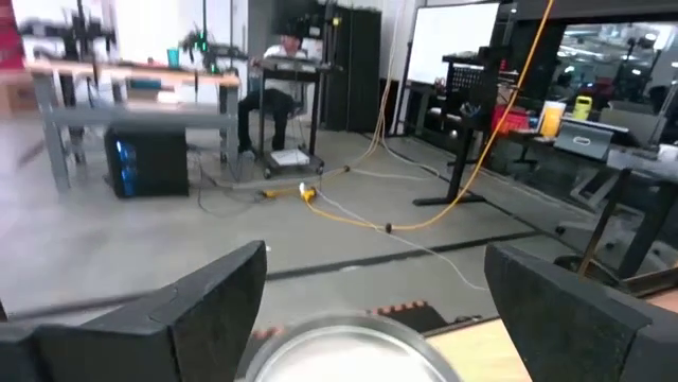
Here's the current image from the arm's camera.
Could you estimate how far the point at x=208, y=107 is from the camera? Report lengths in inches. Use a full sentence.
The point at x=208, y=107 has a depth from the camera of 116.7 inches.
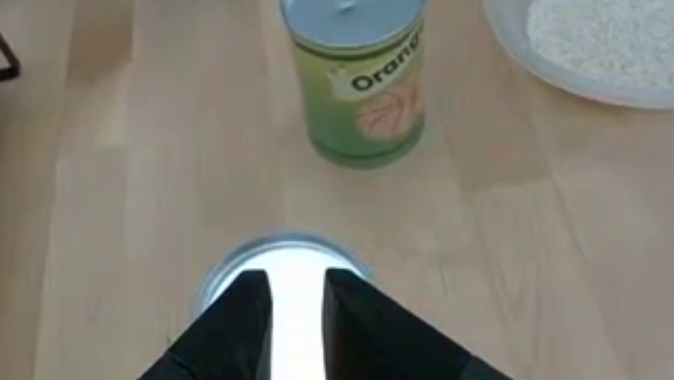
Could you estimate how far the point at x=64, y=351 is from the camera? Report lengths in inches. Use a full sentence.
The point at x=64, y=351 has a depth from the camera of 13.4 inches.
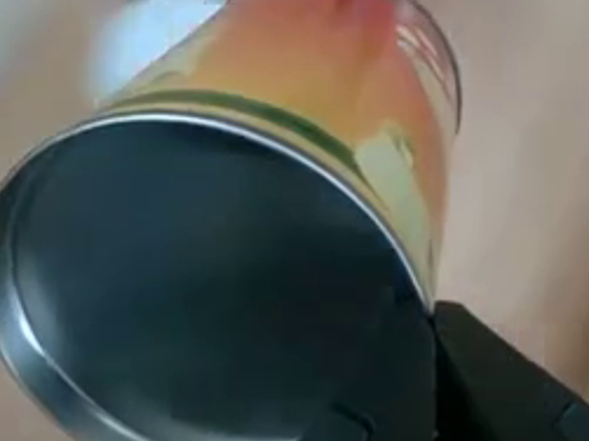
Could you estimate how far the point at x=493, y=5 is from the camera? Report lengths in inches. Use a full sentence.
The point at x=493, y=5 has a depth from the camera of 15.6 inches.
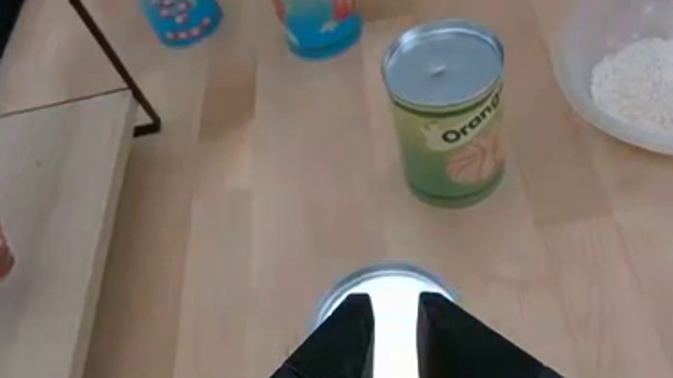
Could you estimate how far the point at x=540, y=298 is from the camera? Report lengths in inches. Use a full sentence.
The point at x=540, y=298 has a depth from the camera of 13.0 inches.
